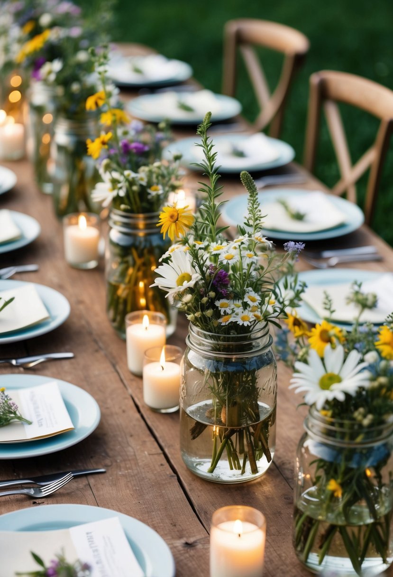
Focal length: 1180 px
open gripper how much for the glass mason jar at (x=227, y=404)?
approx. 0.11m

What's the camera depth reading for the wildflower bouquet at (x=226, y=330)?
approx. 1.34m

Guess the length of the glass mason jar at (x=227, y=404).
approx. 0.17m

